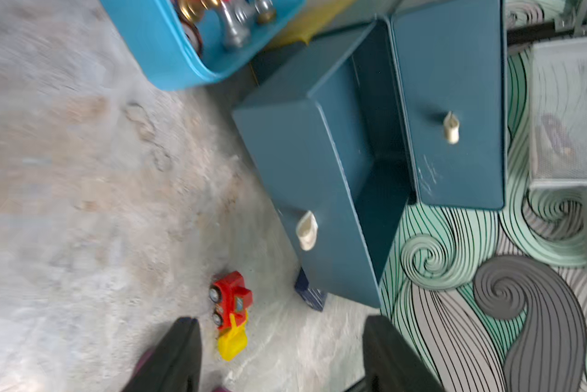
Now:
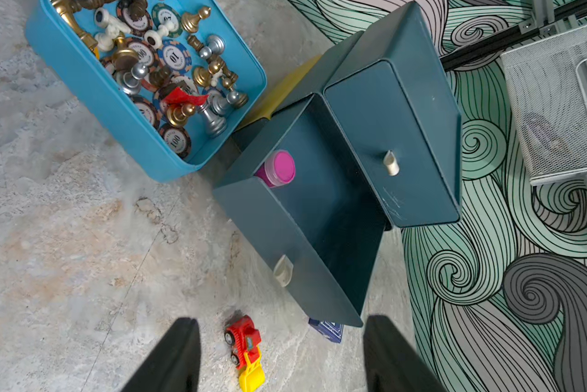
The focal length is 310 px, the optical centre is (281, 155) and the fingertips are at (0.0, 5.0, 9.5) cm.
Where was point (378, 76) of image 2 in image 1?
[477, 9]
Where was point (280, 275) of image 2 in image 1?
[305, 235]
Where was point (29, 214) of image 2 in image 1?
out of view
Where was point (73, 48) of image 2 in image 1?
out of view
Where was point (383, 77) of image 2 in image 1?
[484, 12]
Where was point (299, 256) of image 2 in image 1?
[330, 216]
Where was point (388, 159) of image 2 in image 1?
[450, 122]
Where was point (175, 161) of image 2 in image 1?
[190, 61]
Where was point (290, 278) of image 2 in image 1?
[314, 241]
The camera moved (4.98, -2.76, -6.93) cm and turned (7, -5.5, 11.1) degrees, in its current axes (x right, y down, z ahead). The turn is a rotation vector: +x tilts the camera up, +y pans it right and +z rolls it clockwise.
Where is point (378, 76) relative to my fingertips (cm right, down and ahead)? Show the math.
Same point in image 1: (477, 9)
Lens distortion: small
Without the rotation = (477, 9) rotated by (-7, 5.5, -11.1) degrees = (479, 8)
Shift in x = 479 - 378 = 101 px
Pixels from centre = 479 - 281 = 198 px
Depth = (focal length · move right - pixels from centre · move ahead) / shift = (310 · 4.98 - 198 · (-6.93)) / 101 = (1543.8 - (-1372.14)) / 101 = 2915.94 / 101 = 28.9 cm
Right of the camera ≈ 9.1 cm
Down from the camera ≈ -6.9 cm
Offset = (right, down, depth) - fingertips = (9.1, -6.9, 28.9) - (0.0, 5.0, 9.5) = (9.1, -11.9, 19.4) cm
Would closing now pinch that exact spot? no
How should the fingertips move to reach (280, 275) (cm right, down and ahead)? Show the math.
Same point in image 1: (305, 235)
Lens distortion: small
Without the rotation = (305, 235) rotated by (-7, 5.5, -11.1) degrees = (356, 269)
Shift in x = 356 - 280 = 76 px
Pixels from centre = 356 - 281 = 75 px
Depth = (focal length · move right - pixels from centre · move ahead) / shift = (310 · 4.98 - 75 · (-6.93)) / 76 = (1543.8 - (-519.75)) / 76 = 2063.55 / 76 = 27.2 cm
Right of the camera ≈ -0.1 cm
Down from the camera ≈ 9.8 cm
Offset = (right, down, depth) - fingertips = (-0.1, 9.8, 27.2) - (0.0, 5.0, 9.5) = (-0.1, 4.8, 17.7) cm
Would closing now pinch that exact spot? no
